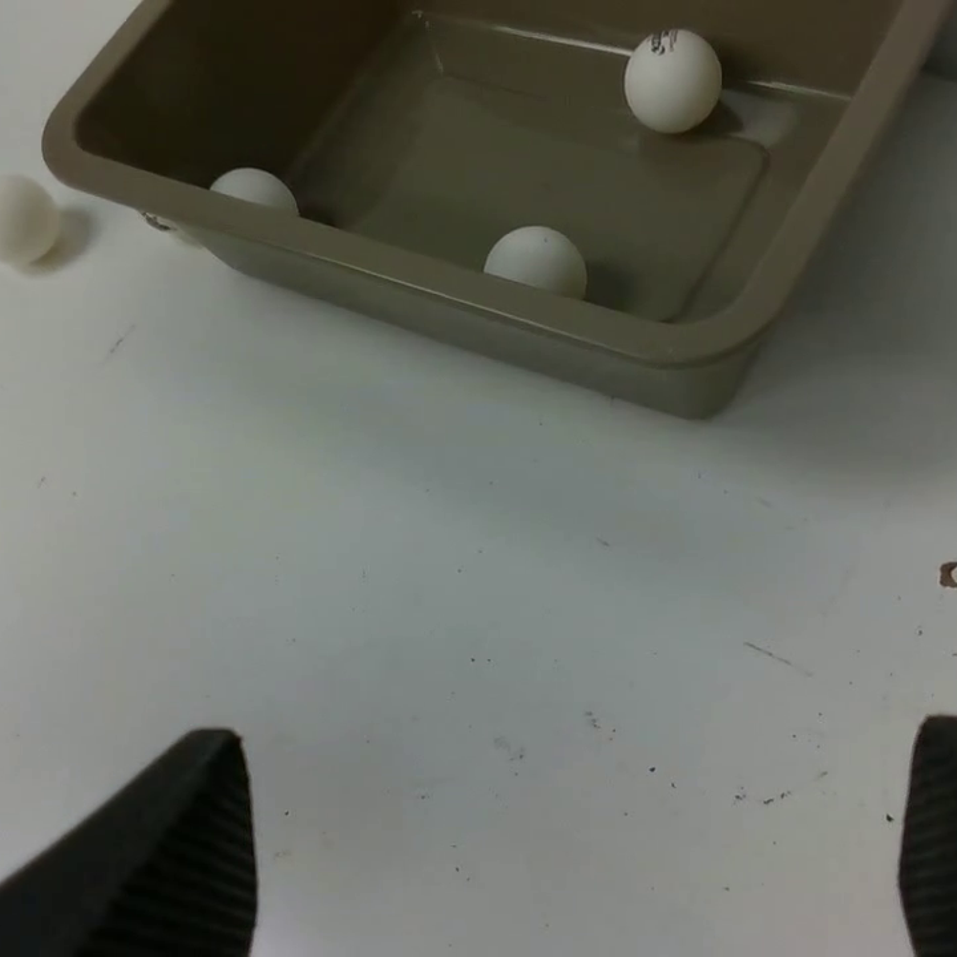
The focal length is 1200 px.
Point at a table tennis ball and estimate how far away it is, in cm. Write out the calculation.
Position in the image: (536, 257)
Opposite edges: (496, 244), (586, 270)
Span in the image = √((586 - 496)² + (270 - 244)²) = 94 px
Actual span ≈ 3.6 cm
Depth = focal length · actual span / span in the image = 1200 · 3.6 / 94 = 46.0 cm
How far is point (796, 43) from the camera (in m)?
0.50
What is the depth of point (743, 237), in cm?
48.8
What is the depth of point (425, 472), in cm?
47.0
